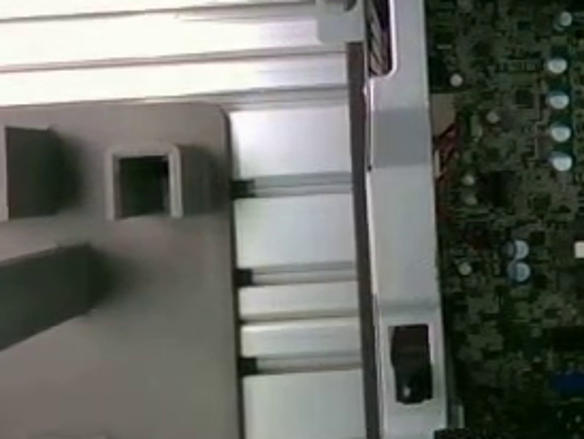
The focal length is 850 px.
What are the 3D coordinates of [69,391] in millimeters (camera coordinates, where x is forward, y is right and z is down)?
(401, -96, 74)

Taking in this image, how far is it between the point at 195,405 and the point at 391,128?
0.706 ft

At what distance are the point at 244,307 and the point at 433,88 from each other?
13.1 centimetres

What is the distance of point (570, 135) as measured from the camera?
13.60 inches

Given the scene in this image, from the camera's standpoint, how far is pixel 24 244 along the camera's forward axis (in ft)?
1.308

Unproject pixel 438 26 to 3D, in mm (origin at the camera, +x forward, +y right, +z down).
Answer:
(352, 62, -82)

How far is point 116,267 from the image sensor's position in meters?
0.396

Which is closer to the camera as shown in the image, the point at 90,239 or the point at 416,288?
the point at 416,288

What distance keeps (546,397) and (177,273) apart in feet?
0.556

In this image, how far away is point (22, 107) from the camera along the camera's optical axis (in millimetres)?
401

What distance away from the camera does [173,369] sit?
15.55 inches

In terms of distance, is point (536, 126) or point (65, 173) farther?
point (65, 173)

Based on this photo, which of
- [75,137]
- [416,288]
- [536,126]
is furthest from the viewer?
[75,137]

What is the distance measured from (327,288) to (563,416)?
4.73 inches

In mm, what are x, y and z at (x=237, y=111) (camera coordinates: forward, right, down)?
(387, -24, -49)

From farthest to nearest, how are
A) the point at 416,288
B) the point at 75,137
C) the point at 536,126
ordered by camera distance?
the point at 75,137 → the point at 536,126 → the point at 416,288

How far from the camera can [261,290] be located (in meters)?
0.392

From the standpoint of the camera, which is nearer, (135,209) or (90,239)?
(135,209)

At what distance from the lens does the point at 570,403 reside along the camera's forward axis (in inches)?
13.03

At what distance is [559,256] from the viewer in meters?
0.351

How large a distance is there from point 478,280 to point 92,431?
18.3 cm

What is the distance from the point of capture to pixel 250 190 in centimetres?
38.9
